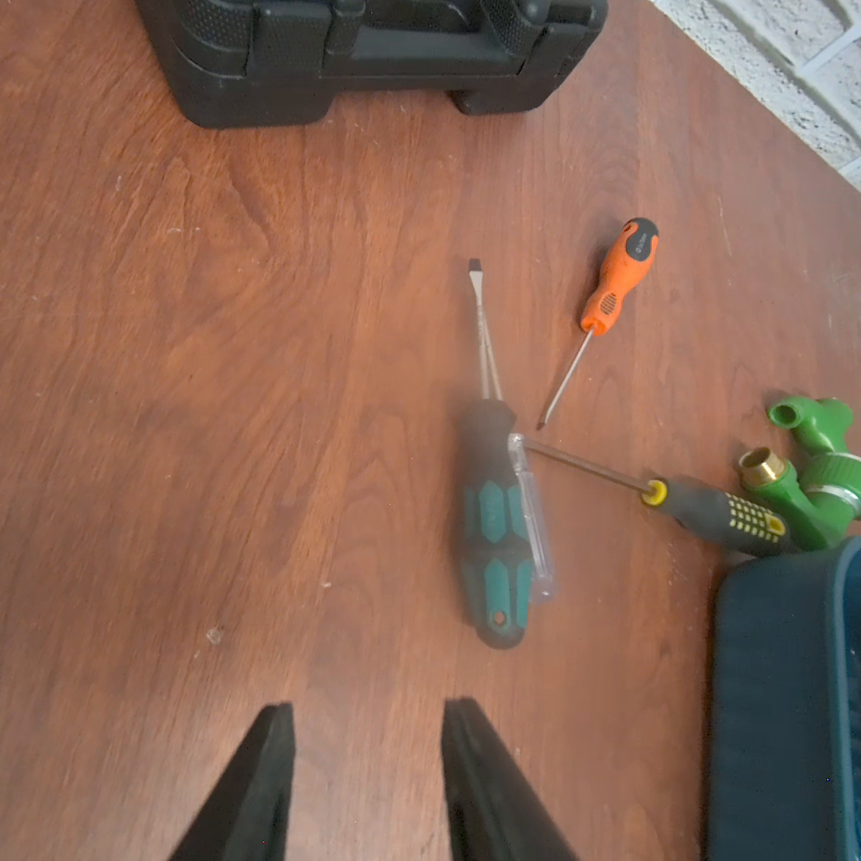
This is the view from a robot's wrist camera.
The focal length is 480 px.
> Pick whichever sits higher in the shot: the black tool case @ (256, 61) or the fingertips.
The black tool case @ (256, 61).
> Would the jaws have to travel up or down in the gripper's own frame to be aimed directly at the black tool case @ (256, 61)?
Up.
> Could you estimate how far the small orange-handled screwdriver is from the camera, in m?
Approx. 0.290 m.
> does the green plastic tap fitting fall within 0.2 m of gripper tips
No.
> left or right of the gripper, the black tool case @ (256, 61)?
Left.
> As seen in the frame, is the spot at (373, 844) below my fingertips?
Yes.
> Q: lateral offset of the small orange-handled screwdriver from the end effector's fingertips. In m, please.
Right by 0.154 m.
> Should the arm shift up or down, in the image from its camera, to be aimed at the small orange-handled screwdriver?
Up.
